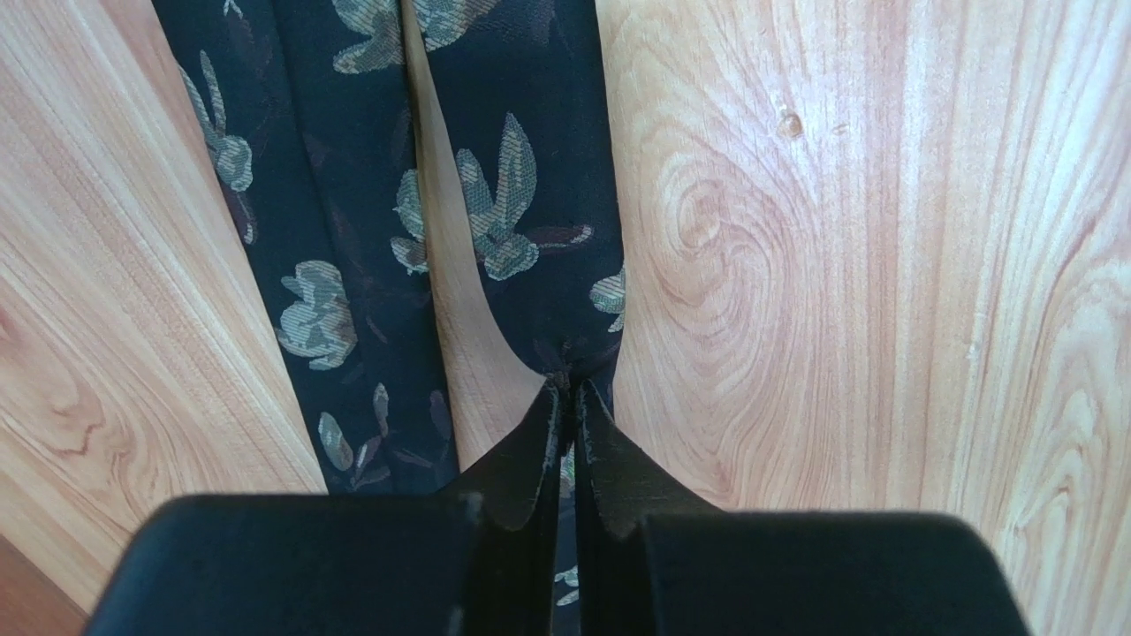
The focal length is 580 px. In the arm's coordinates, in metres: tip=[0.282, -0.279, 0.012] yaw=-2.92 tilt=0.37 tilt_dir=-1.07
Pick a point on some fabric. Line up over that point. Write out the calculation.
Fabric: at (292, 63)
Where the gripper would land: (572, 387)
Offset right in the picture ≈ -0.054 m
Offset up in the picture ≈ 0.080 m
Picture right, in the arm's axes = (cos(yaw), sin(yaw)) = (cos(-2.92), sin(-2.92)) = (-0.976, -0.220)
Picture up, in the arm's axes = (-sin(yaw), cos(yaw)) = (0.220, -0.976)
Move = offset right × picture right + offset up × picture up = -0.054 × (-0.976, -0.220) + 0.080 × (0.220, -0.976) = (0.070, -0.066) m
Target = tip + move = (0.282, -0.279) + (0.070, -0.066) = (0.352, -0.345) m
Length of the move = √(0.070² + (-0.066)²) = 0.096 m
Lined up to begin with (within 0.02 m)? 0.096 ≥ 0.02, so no
